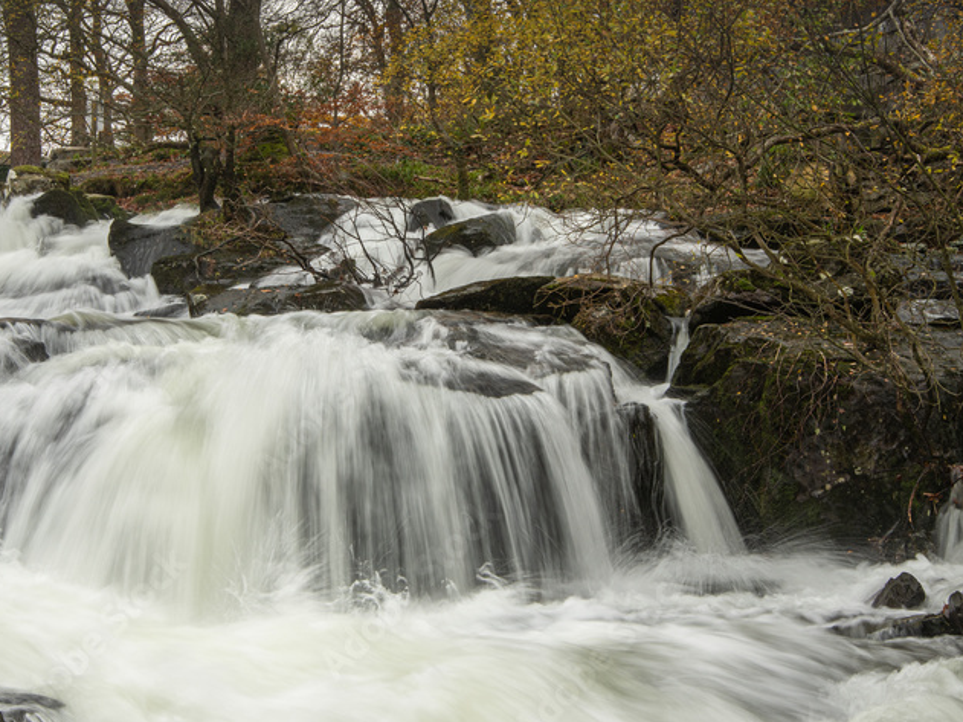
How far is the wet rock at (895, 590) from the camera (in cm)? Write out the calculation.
Opposite edges: (873, 596), (926, 596)
True size ≈ 30.7 cm
Size in pixels = 926 − 873 = 53 px
Focal length ≈ 910 px
Distance from the camera = focal length × true size / size in pixels = 910 × 30.7 / 53 = 527.1 cm
